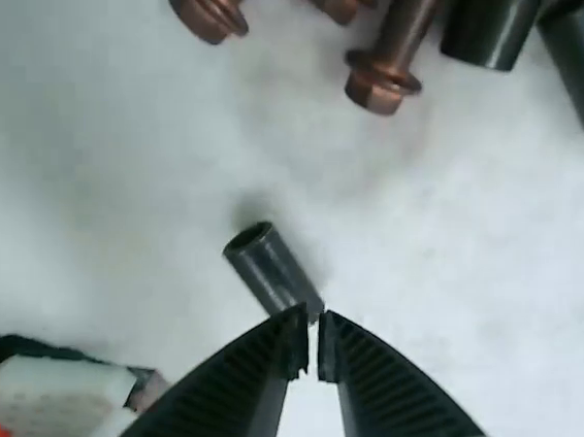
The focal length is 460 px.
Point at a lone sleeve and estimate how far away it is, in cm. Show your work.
Location: (269, 268)
Edges: (253, 292), (298, 262)
Size in pixels = sqrt((298 - 253)**2 + (292 - 262)**2) = 54 px
Real size ~ 1.7 cm
Distance = focal length * real size / size in pixels = 460 * 1.7 / 54 = 14.5 cm
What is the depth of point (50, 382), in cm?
18.4
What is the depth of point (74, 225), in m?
0.16
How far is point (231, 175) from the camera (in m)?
0.15
